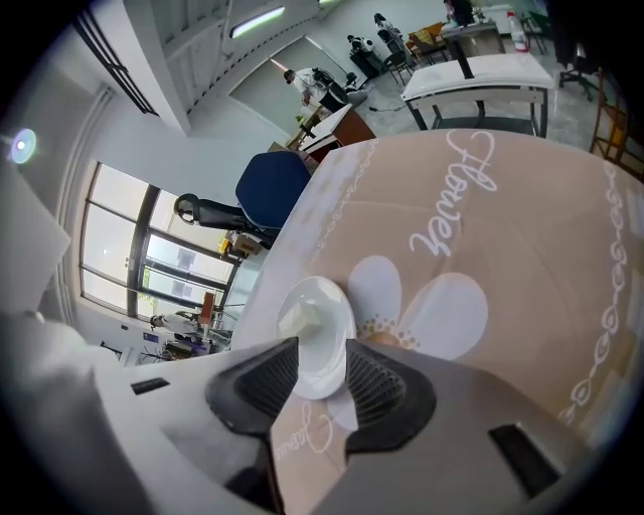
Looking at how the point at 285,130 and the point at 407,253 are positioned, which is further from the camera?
the point at 285,130

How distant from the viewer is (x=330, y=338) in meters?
0.161

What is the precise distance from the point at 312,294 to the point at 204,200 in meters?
0.904

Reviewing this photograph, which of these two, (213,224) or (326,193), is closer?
(326,193)

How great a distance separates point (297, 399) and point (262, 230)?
1.111 meters

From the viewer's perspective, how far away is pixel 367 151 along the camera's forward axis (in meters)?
0.221

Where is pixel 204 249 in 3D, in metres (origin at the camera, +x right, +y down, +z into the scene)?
(-2.753, -0.288, 3.055)

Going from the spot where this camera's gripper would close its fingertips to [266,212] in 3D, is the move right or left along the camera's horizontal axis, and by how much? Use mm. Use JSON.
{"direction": "left", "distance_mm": 301}

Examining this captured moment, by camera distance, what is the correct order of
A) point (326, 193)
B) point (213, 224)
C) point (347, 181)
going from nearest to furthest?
point (347, 181) < point (326, 193) < point (213, 224)

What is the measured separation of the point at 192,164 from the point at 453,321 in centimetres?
390.2

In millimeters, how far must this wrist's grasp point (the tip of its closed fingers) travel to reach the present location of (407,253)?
109

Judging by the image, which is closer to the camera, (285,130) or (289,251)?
(289,251)

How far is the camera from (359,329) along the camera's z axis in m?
0.142

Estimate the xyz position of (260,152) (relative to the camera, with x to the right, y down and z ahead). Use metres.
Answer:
(-1.335, -2.379, 2.735)

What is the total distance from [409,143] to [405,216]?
4.94 inches

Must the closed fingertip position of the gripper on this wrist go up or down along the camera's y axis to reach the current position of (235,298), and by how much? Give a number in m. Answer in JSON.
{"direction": "down", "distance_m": 0.752}

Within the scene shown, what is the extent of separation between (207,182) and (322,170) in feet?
11.292

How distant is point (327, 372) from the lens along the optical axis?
0.144 meters

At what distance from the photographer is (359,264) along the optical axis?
0.552ft

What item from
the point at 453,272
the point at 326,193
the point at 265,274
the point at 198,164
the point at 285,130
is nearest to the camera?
the point at 453,272

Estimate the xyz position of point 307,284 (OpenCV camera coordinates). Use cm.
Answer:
(-2.0, 3.0, 20.3)

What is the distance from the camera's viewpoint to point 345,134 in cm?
105.2

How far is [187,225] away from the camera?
2.724 m

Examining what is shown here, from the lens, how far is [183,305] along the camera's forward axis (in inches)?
116.54

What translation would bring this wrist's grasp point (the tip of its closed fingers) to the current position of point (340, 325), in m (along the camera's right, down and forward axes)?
(0.027, 0.016, 0.051)

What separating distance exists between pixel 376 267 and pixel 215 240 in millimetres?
3995

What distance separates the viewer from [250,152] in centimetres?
263.3
